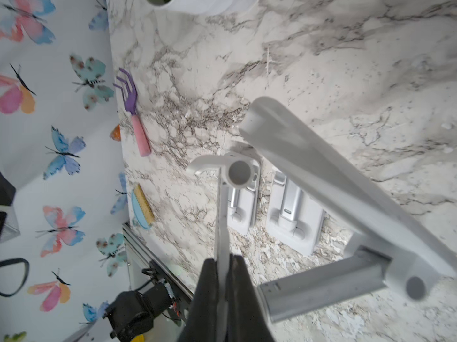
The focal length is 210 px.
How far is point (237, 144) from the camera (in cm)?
33.3
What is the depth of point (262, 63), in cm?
27.9
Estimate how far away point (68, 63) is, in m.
0.59
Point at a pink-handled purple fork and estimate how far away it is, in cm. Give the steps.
Position in the image: (130, 99)
Edge pixels: (121, 78), (150, 153)
Size in pixels = √((150 - 121)² + (153 - 78)²) = 80 px
Physical size ≈ 20.4 cm
Depth = focal length × physical size / size in pixels = 210 × 20.4 / 80 = 53.5 cm
